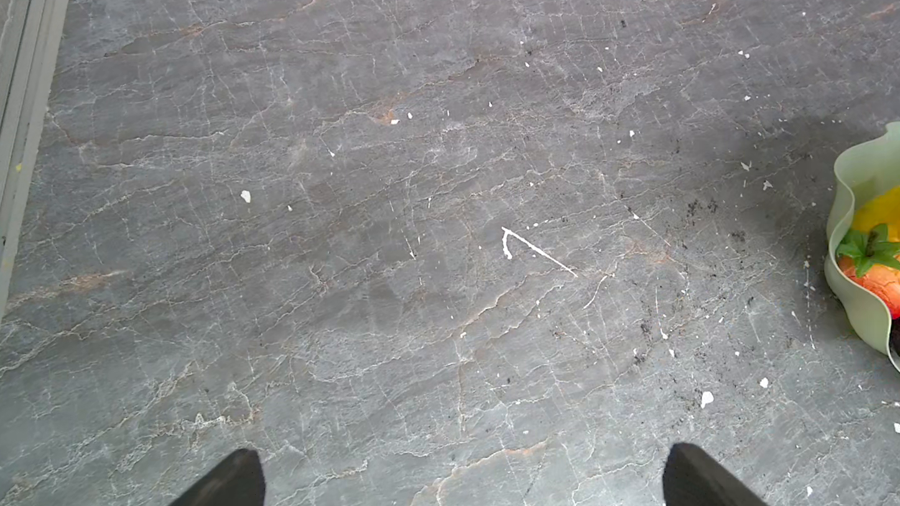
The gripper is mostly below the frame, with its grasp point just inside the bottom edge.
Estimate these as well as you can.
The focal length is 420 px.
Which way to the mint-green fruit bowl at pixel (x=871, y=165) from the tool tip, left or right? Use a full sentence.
For alignment with the mint-green fruit bowl at pixel (x=871, y=165), the direction of travel is right.
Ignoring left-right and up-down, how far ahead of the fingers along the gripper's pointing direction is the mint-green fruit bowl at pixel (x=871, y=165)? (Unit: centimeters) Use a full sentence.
The gripper's remaining advance to be level with the mint-green fruit bowl at pixel (x=871, y=165) is 28 cm.
